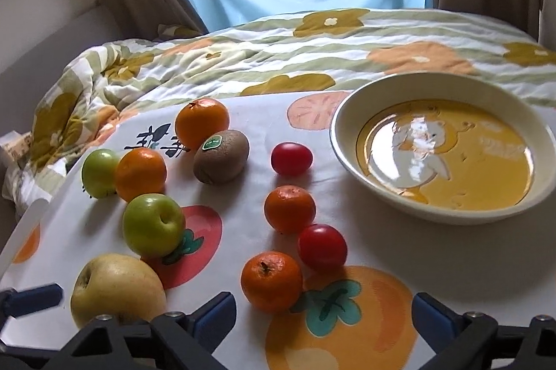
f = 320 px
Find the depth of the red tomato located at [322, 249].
Around 19.9 cm.
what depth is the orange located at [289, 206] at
Depth: 22.1 cm.
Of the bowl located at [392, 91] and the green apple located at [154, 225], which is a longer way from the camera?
The bowl is the more distant one.
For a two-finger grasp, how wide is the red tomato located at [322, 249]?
Somewhere near 3.2 cm.
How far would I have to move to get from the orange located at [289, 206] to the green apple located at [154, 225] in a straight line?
Roughly 10.4 cm.
